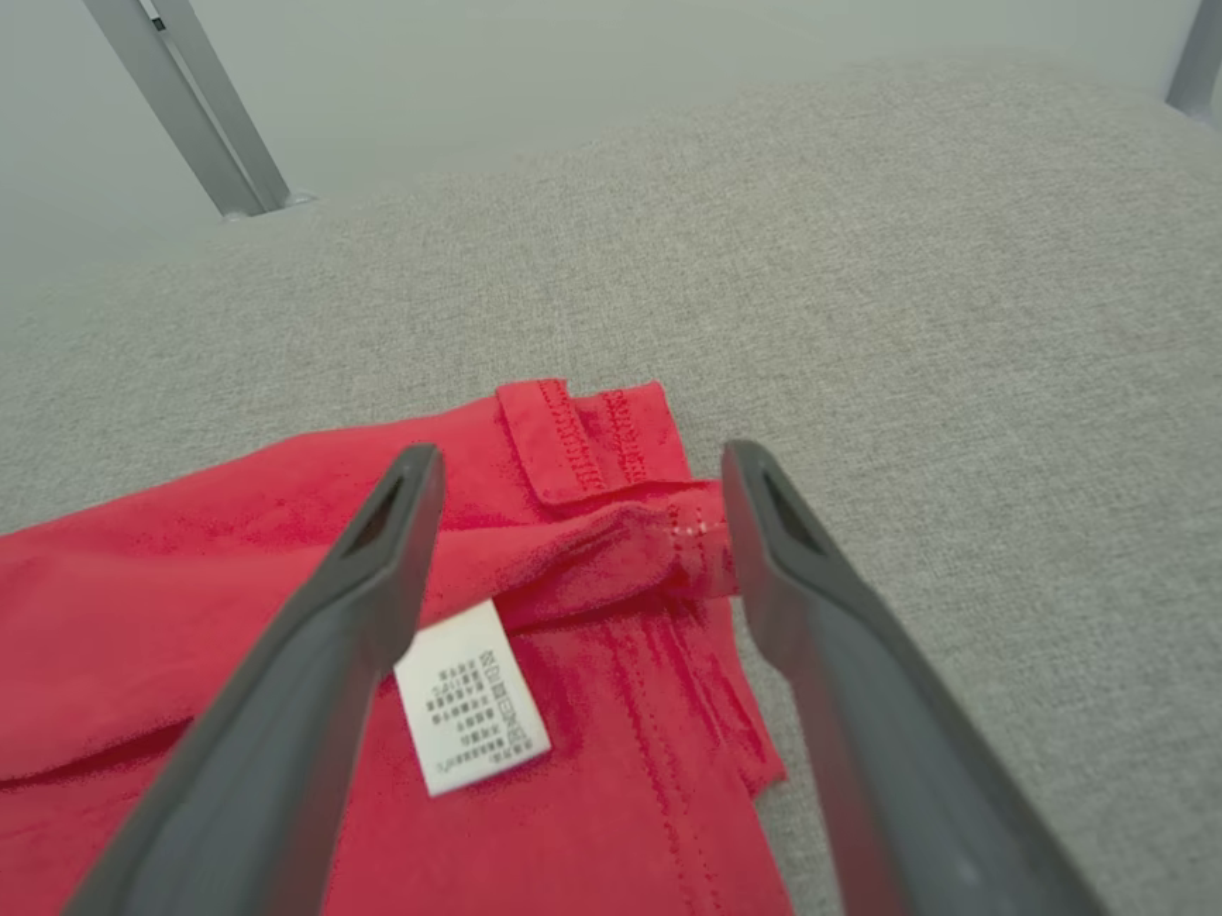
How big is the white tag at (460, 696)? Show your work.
Real size ≈ 3.2 cm
Opposite edges: (431, 625), (492, 774)
Size in pixels = √((492 − 431)² + (774 − 625)²) = 161 px
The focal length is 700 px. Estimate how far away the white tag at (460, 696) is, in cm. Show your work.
Depth = focal length × real size ÷ size in pixels = 700 × 3.2 ÷ 161 = 13.9 cm
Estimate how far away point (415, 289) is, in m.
0.291
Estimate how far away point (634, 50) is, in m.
0.646
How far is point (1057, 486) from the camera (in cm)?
17.7
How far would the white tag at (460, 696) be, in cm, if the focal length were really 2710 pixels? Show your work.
Depth = focal length × real size ÷ size in pixels = 2710 × 3.2 ÷ 161 = 53.9 cm
